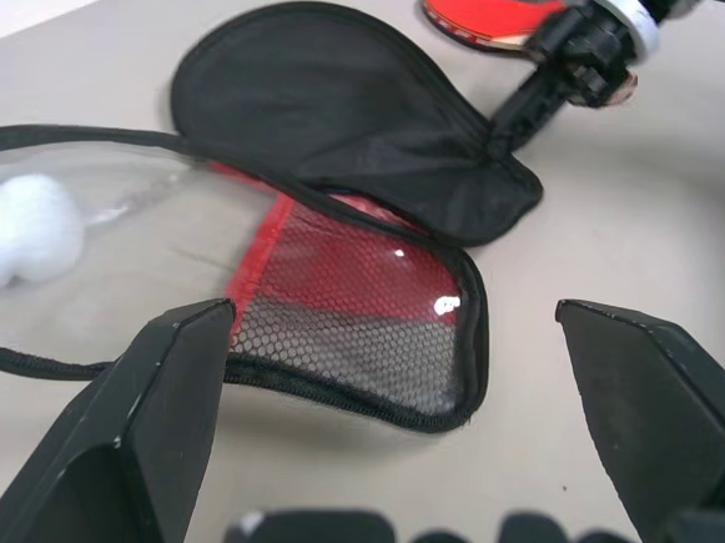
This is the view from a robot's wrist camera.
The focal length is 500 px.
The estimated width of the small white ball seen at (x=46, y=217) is 3.4 centimetres.
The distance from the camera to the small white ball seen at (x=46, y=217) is 23.5 centimetres.
